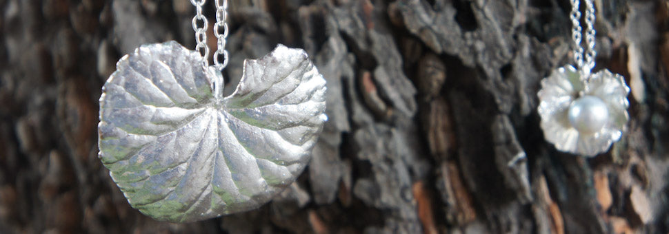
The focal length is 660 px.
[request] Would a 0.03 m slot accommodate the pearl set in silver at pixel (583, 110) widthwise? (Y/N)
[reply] Y
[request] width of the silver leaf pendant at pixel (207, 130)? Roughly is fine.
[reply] 0.03 m
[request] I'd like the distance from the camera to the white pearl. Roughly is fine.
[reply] 0.10 m
